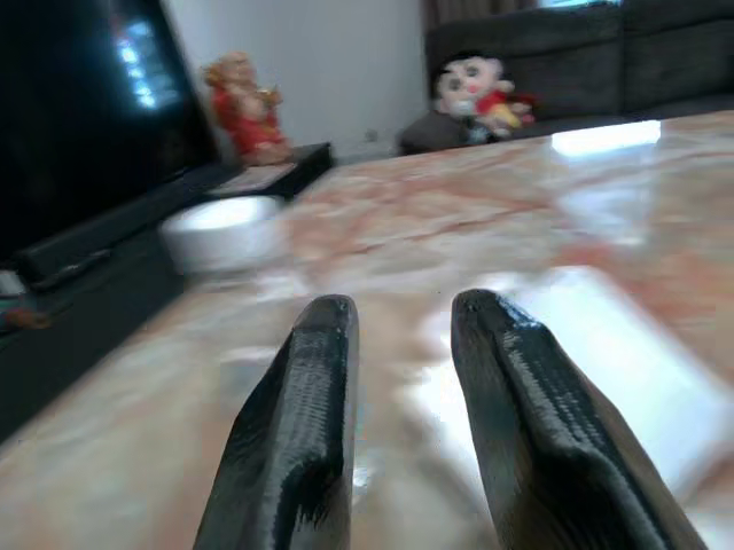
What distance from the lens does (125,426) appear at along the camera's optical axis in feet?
0.96

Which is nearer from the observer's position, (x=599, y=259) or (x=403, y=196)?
(x=599, y=259)

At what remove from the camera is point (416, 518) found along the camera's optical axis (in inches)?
7.55

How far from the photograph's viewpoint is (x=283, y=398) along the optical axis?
63 millimetres

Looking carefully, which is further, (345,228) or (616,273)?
(345,228)

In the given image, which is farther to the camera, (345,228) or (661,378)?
(345,228)

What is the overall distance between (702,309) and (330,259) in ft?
0.99

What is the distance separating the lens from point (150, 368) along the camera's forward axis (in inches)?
13.80

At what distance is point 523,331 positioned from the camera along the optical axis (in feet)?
0.24

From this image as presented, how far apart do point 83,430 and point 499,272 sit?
12.19 inches

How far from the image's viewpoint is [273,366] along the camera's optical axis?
71mm

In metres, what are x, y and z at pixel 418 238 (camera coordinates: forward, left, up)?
(0.458, -0.049, 0.034)

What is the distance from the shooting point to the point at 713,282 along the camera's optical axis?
0.954 feet

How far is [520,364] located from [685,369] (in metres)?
0.17

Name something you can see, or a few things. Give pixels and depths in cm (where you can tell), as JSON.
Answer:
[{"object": "bottle cap", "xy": [224, 232]}, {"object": "bag", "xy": [621, 356], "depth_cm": 19.1}]

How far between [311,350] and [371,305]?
0.948ft

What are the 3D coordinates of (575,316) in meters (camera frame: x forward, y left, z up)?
(0.202, -0.090, -0.019)

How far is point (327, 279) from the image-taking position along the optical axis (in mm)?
422
